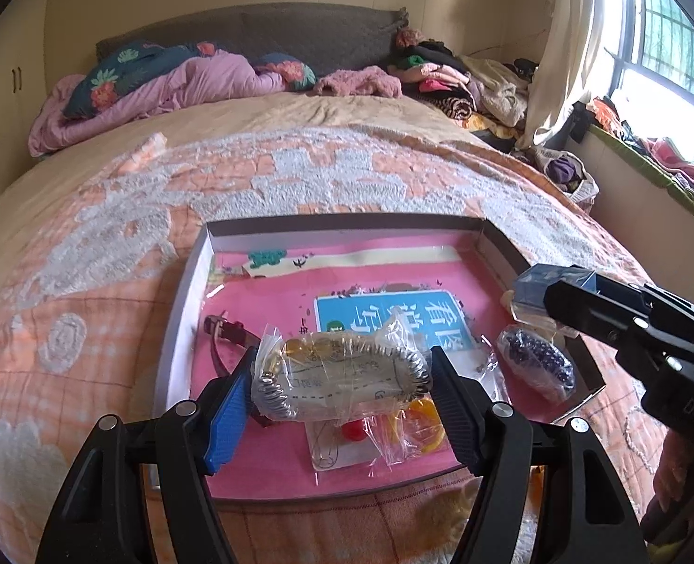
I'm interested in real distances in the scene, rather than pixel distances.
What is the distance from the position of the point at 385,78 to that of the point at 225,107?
2.439 ft

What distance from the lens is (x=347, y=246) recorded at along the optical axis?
0.928 feet

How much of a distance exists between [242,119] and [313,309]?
0.760 m

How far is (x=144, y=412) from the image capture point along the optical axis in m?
0.143

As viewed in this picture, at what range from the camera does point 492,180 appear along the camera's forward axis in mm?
506

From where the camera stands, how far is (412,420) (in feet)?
0.504

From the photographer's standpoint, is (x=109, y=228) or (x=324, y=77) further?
(x=324, y=77)

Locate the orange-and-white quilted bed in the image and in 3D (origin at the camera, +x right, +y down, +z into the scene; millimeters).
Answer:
[109,245], at (-285, -43, 258)

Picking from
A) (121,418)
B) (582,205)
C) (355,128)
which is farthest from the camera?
(582,205)

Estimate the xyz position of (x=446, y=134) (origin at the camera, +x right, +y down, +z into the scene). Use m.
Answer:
(0.293, -0.431, 0.730)

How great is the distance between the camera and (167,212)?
1.013ft

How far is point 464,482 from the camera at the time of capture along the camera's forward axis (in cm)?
13.6

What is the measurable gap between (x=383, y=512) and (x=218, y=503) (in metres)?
0.094

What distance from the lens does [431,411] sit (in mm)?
157

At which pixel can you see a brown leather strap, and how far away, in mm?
(231, 332), 189 mm

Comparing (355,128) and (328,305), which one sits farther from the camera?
(355,128)

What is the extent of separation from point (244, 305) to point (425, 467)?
0.176 metres

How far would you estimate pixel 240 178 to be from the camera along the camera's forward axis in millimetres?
392

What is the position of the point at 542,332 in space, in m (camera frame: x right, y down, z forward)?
(0.156, 0.040, 0.189)
